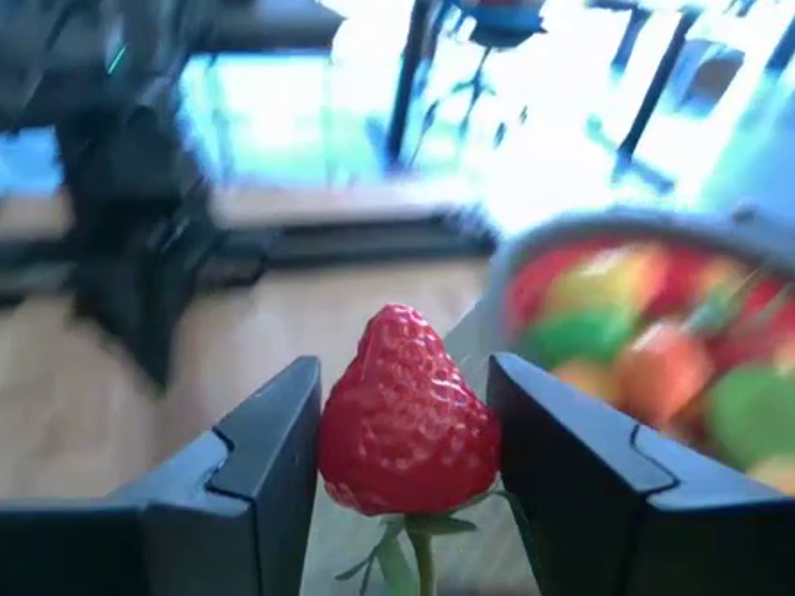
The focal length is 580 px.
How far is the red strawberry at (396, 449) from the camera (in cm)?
9.0
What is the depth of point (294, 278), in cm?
59.9
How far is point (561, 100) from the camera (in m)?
3.55
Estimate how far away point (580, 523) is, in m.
0.07
